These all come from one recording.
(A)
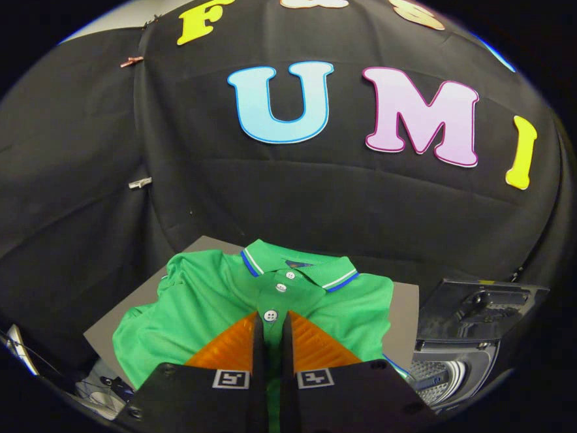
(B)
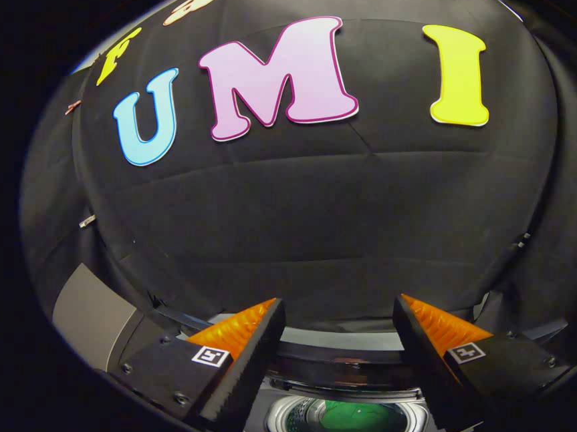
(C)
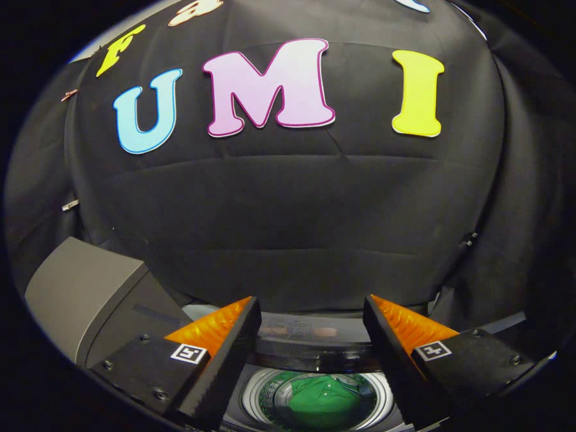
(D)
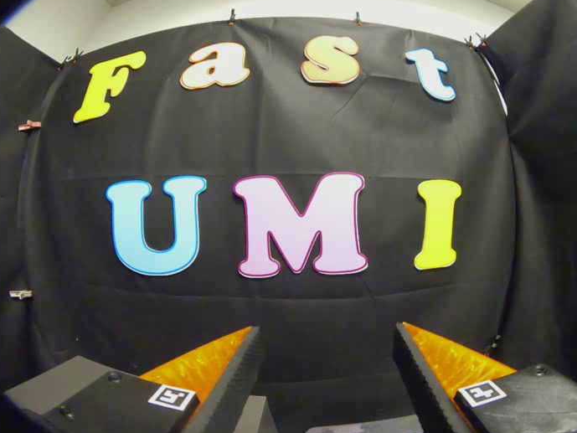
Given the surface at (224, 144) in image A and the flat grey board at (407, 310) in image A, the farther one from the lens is the surface at (224, 144) in image A.
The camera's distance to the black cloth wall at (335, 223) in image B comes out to 55.5 cm.
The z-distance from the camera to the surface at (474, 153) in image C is 43.4 cm.
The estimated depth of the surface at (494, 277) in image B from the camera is 50.9 cm.
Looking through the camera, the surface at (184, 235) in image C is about 69.9 cm away.
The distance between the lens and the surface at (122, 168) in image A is 67.8 cm.
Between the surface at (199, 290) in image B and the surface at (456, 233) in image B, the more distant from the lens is the surface at (199, 290) in image B.
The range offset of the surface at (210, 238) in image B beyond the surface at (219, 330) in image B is 59.1 cm.
